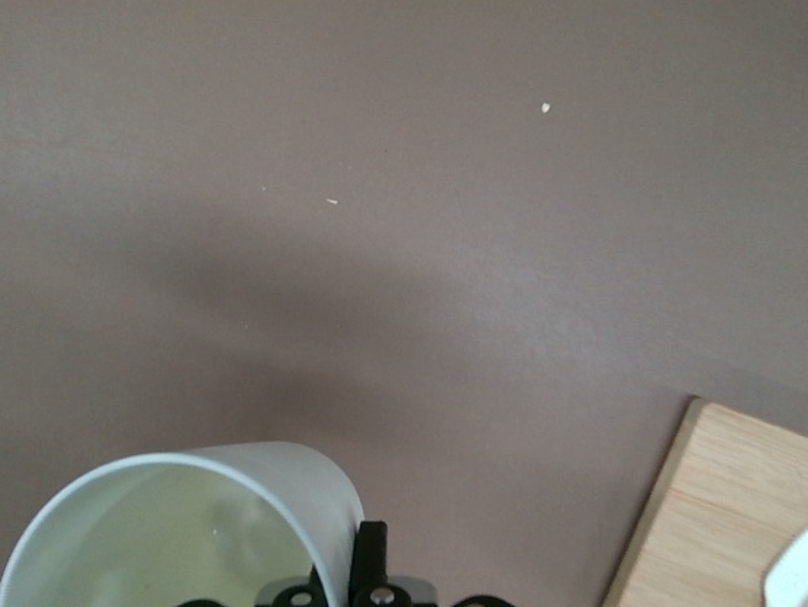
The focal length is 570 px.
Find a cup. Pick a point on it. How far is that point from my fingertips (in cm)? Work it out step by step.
Where the fingertips would meet: at (354, 550), depth: about 16.4 cm
Cup: at (149, 533), depth: about 17.1 cm
Ahead = object depth - fingertip depth = 17.1 - 16.4 = 0.7 cm
Right of the fingertips: about -6.3 cm
Down from the fingertips: about -0.2 cm
Total distance = sqrt(ahead^2 + right^2 + down^2) = sqrt(0.7^2 + (-6.3)^2 + (-0.2)^2) = 6.3 cm
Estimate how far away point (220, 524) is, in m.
0.203
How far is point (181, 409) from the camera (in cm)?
32.8
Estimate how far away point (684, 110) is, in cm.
30.3
